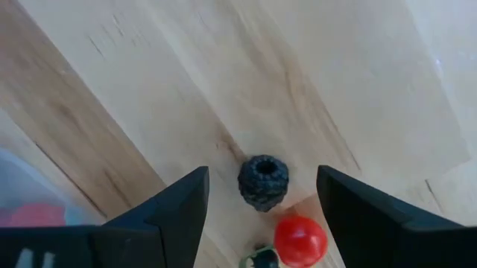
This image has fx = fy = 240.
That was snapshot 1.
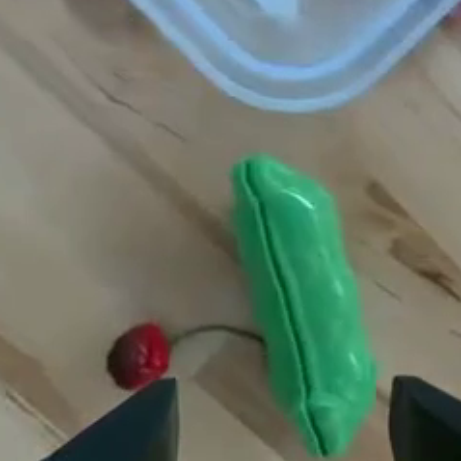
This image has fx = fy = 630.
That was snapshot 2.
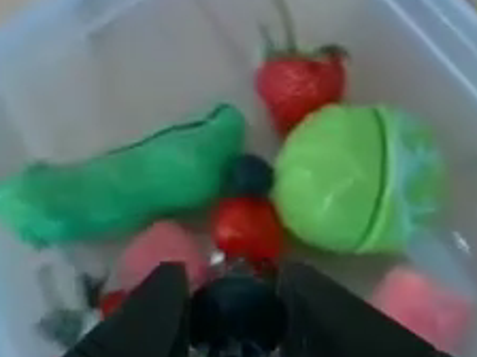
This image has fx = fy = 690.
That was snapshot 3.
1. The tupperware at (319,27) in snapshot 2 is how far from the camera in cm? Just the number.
18.6
